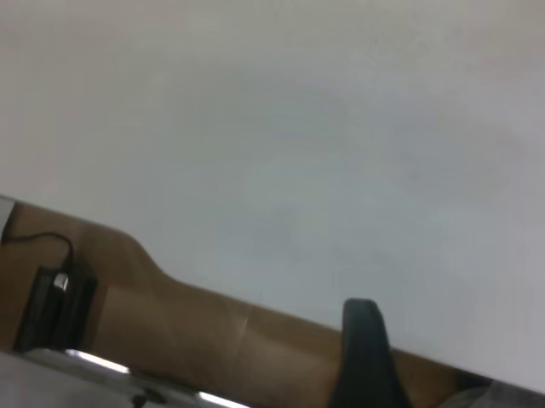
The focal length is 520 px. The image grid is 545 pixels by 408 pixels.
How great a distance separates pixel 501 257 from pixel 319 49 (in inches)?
8.87

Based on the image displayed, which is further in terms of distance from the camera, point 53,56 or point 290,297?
point 53,56

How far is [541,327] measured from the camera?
384 millimetres

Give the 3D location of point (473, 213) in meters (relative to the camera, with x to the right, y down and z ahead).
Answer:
(0.161, 0.004, 0.407)

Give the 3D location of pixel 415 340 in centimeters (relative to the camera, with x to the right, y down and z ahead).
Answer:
(10.9, 9.8, 38.7)

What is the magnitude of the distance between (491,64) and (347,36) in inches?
4.82

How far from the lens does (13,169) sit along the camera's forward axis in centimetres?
43.8

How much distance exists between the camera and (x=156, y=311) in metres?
0.838

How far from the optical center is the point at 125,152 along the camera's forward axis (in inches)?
17.17

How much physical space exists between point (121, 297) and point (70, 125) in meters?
0.465

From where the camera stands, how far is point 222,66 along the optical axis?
45.0 centimetres

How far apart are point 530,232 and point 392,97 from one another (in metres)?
0.152

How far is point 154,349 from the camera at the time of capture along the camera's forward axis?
849 millimetres

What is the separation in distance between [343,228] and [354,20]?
184 mm

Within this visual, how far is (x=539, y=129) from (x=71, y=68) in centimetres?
39.6

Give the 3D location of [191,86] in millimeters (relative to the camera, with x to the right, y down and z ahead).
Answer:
(-66, -105, 447)

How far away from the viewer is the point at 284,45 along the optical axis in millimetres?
451

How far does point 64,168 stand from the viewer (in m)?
0.435

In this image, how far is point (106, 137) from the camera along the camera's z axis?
44.0 centimetres
